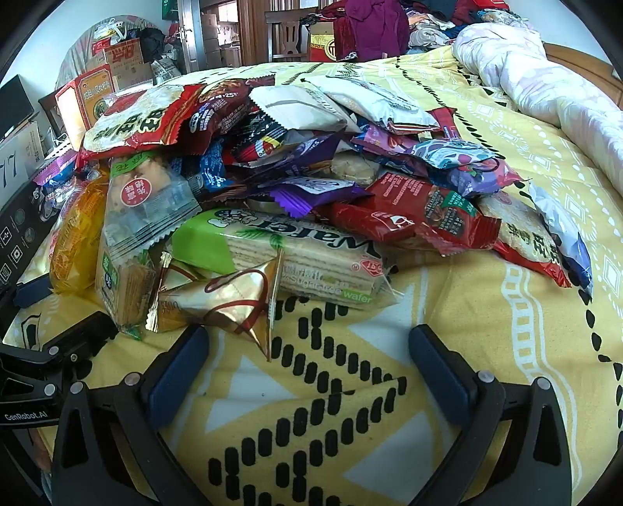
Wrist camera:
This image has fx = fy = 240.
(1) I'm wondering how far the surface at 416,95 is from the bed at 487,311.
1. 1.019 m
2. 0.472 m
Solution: 2. 0.472 m
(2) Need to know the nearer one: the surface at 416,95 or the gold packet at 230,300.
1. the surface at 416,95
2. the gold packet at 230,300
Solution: 2. the gold packet at 230,300
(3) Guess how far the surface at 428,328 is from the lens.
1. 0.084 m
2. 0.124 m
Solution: 1. 0.084 m
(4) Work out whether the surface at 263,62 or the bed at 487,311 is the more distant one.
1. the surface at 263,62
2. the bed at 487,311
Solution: 1. the surface at 263,62
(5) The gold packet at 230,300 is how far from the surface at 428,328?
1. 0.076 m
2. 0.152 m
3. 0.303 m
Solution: 1. 0.076 m
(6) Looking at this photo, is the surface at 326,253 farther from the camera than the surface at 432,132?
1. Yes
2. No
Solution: 2. No
